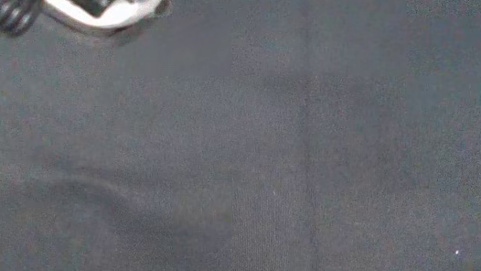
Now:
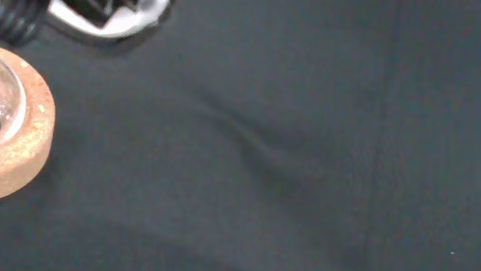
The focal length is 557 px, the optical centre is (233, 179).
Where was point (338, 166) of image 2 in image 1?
[253, 187]
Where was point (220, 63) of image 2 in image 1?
[68, 114]
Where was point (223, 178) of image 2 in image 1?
[83, 258]
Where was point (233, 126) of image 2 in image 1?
[93, 185]
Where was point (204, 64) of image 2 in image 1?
[45, 122]
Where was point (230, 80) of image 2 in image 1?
[84, 129]
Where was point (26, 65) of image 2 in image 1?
out of view
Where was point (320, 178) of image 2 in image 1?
[229, 213]
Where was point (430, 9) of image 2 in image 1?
out of view
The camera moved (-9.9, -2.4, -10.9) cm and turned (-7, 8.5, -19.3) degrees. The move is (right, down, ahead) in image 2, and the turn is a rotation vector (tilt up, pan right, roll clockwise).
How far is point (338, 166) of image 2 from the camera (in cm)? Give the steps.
Same point in image 1: (253, 187)
Lens distortion: small
Without the rotation = (253, 187) rotated by (7, -8.5, 19.3) degrees = (179, 112)
Shift in x = 179 - 338 = -159 px
Pixels from centre = 179 - 233 = -54 px
Depth = (focal length * move right - pixels from centre * move ahead) / shift = (557 * (-9.9) - (-54) * (-10.9)) / (-159) = (-5514.3 - 588.6) / (-159) = -6102.9 / (-159) = 38.4 cm
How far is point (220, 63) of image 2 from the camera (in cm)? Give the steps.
Same point in image 1: (68, 114)
Lens distortion: small
Without the rotation = (68, 114) rotated by (7, -8.5, 19.3) degrees = (15, -31)
Shift in x = 15 - 220 = -205 px
Pixels from centre = 15 - 233 = -218 px
Depth = (focal length * move right - pixels from centre * move ahead) / shift = (557 * (-9.9) - (-218) * (-10.9)) / (-205) = (-5514.3 - 2376.2) / (-205) = -7890.5 / (-205) = 38.5 cm
